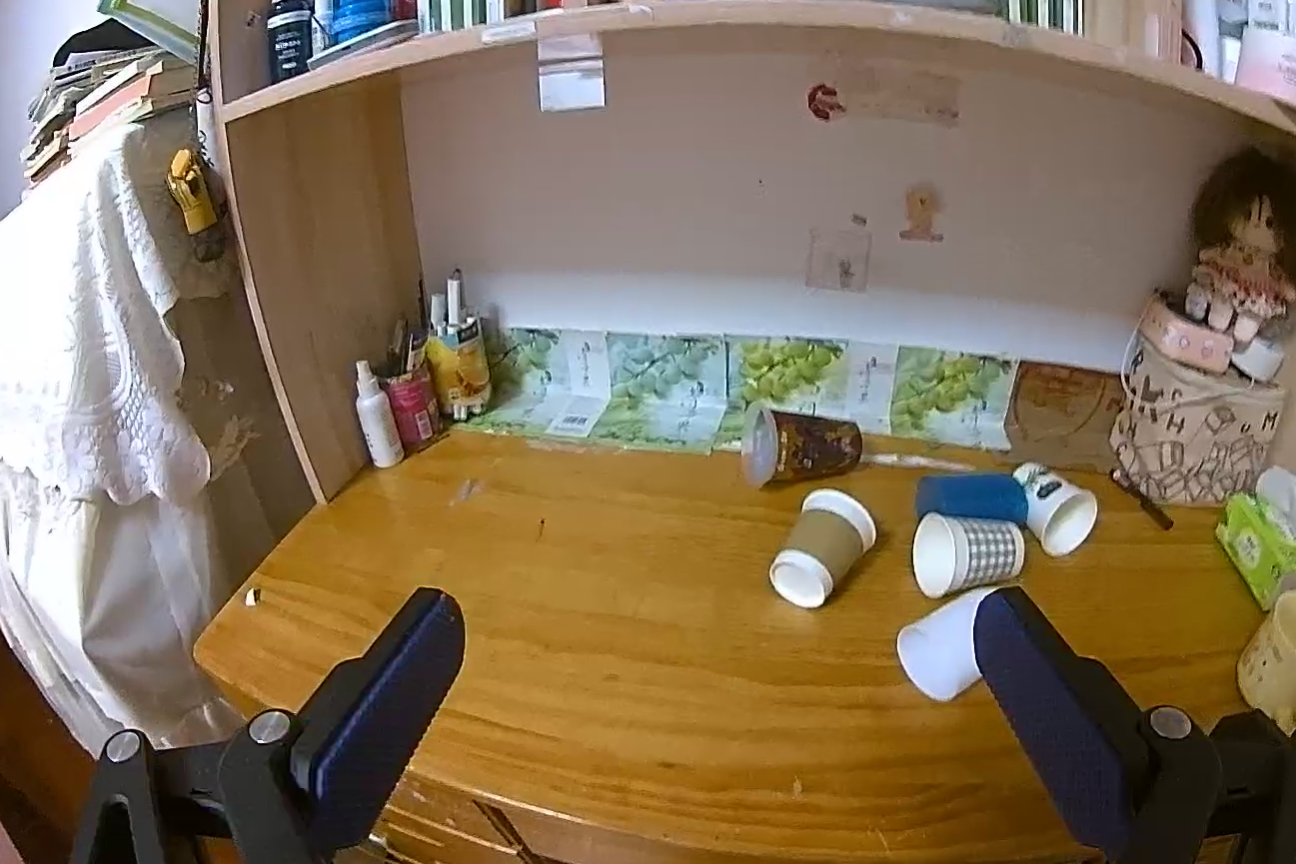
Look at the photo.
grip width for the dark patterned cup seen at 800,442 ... 7.0 cm.
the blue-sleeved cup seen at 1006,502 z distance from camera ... 53.2 cm.
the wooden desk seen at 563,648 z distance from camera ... 45.3 cm.
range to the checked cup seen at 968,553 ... 46.2 cm.
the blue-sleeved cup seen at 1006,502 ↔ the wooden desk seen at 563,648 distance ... 41.8 cm.
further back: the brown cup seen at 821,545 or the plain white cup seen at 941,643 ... The brown cup.
